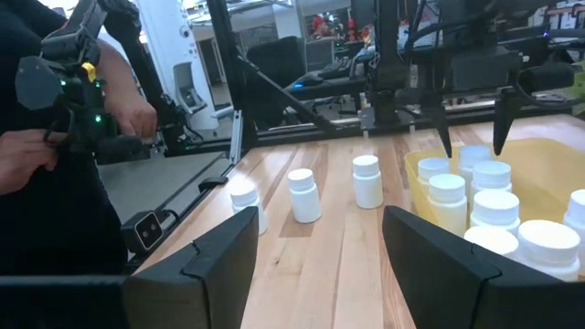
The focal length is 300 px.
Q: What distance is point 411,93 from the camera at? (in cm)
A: 37.7
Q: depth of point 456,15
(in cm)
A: 33.4
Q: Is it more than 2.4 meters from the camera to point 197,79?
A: yes
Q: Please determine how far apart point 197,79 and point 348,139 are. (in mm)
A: 3677
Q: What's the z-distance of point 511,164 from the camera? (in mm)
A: 392
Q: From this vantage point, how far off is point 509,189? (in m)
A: 0.317
